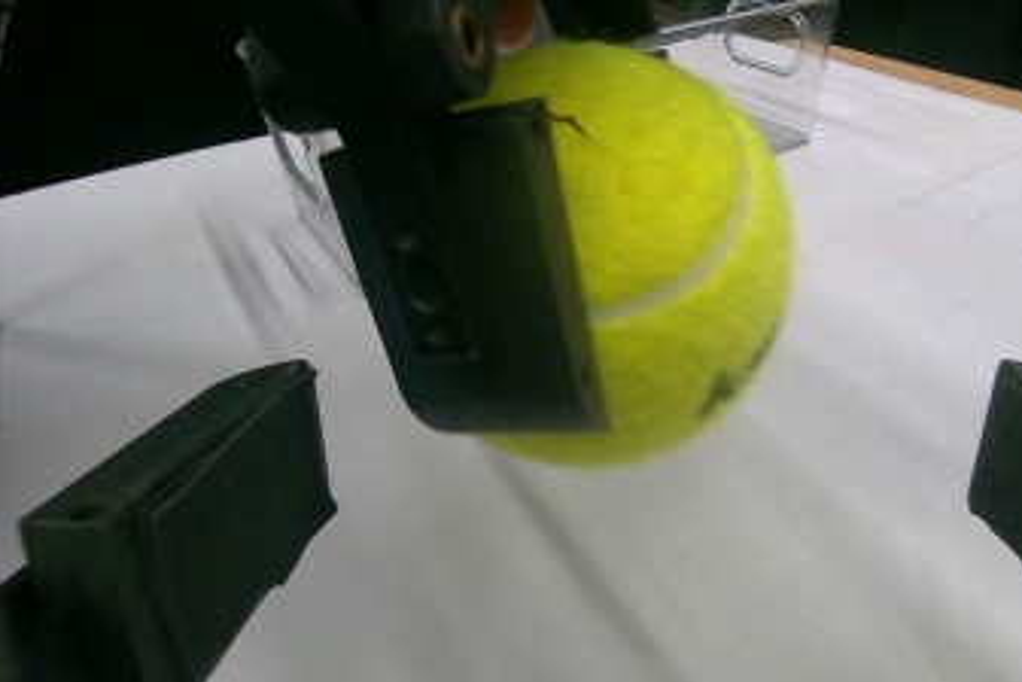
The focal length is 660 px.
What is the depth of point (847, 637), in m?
0.142
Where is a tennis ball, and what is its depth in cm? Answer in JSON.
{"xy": [667, 168], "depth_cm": 8.3}
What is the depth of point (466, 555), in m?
0.160
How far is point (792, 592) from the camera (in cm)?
15.1
